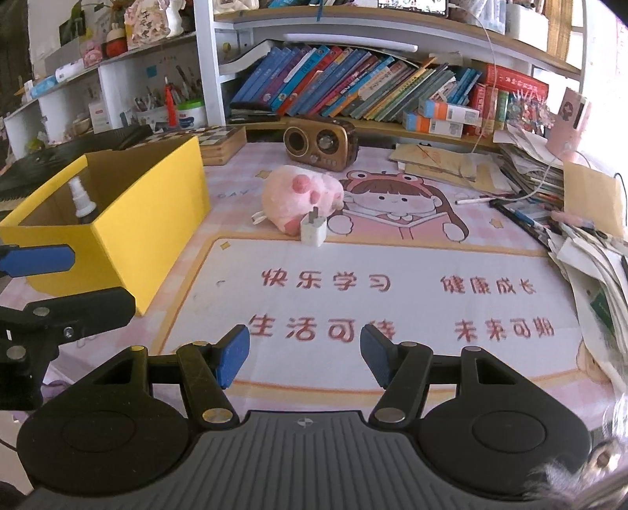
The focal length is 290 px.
If the photo is rotated 90 degrees clockwise, which ends up farther left: the brown retro radio or the white plug adapter? Answer: The white plug adapter.
Should a person facing the camera turn left to look at the yellow cardboard box located at (157, 204)? Answer: No.
As a shutter curtain closes across the frame starting from the right, which is hidden last, the white plug adapter or the small spray bottle located at (83, 198)? Answer: The small spray bottle.
If the camera image were flipped horizontally, on which side of the small spray bottle located at (83, 198) would the pink plush toy appear, left or right? Answer: Left.
